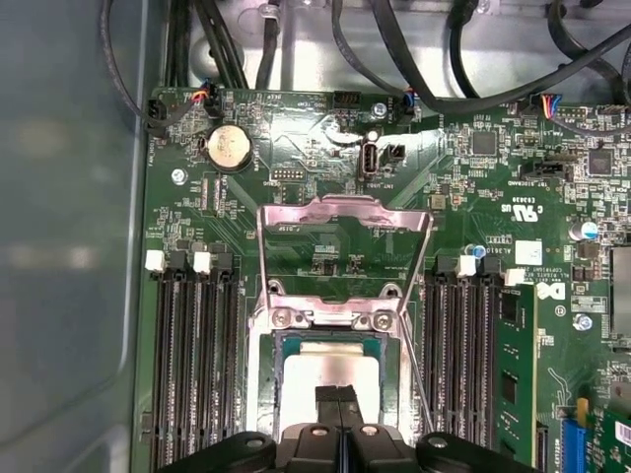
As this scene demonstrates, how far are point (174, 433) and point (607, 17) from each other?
30.8cm

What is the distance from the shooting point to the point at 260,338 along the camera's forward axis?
0.592 feet

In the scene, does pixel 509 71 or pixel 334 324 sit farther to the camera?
pixel 509 71

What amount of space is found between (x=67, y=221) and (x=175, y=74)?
4.29 inches

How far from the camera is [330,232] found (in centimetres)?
18.6

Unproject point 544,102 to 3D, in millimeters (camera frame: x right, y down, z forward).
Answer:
(103, -61, 173)

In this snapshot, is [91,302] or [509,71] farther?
[509,71]

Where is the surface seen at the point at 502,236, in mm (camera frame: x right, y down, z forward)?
(91, -2, 188)

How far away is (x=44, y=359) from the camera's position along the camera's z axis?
0.122m

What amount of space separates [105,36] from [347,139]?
10.8cm

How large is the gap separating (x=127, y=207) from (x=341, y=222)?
0.321ft

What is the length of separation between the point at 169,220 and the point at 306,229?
0.065 m

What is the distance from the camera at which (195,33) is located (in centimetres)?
20.6

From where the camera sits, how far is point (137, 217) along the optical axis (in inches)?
7.16

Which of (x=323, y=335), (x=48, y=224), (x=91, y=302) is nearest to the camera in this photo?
(x=48, y=224)

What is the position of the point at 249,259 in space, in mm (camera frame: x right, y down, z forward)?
(-30, 9, 185)

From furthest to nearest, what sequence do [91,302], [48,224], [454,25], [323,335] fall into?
[454,25], [323,335], [91,302], [48,224]

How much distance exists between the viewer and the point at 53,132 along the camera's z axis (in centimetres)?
12.3

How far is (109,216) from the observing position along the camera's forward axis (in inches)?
6.30

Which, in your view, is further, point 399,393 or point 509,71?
point 509,71

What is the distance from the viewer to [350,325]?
0.179m

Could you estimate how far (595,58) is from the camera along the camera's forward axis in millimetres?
175

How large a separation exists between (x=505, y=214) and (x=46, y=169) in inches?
7.42
